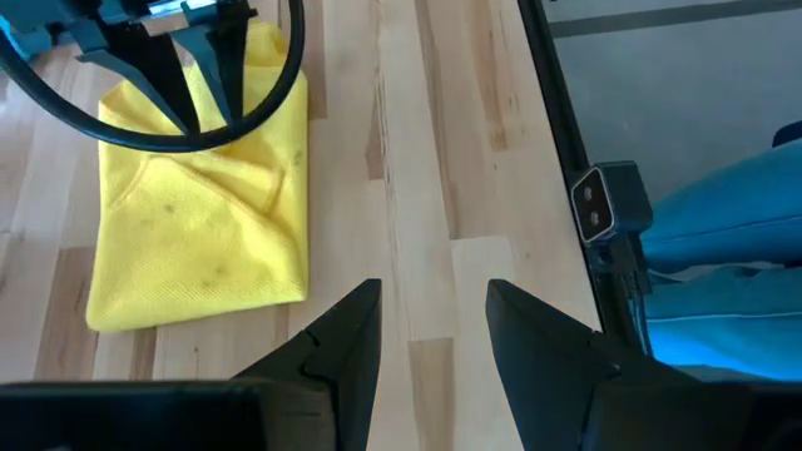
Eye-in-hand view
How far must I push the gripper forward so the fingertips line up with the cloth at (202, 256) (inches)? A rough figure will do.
Counting only the direction the gripper points, the cloth at (202, 256) is ahead of the jaw tips by 7 inches.
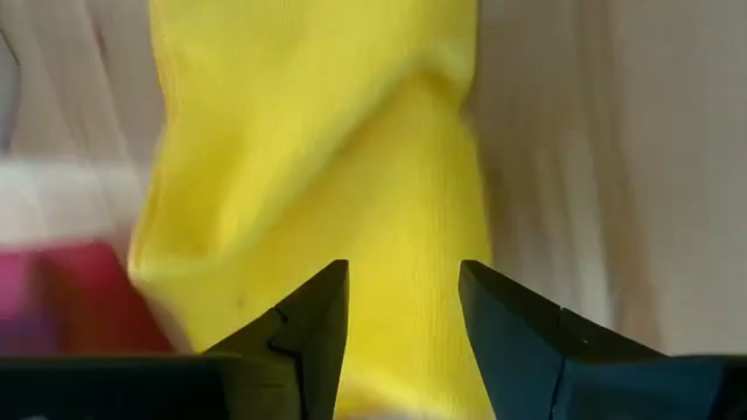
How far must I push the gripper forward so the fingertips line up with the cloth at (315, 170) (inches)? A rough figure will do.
Counting only the direction the gripper points, the cloth at (315, 170) is ahead of the jaw tips by 2 inches.
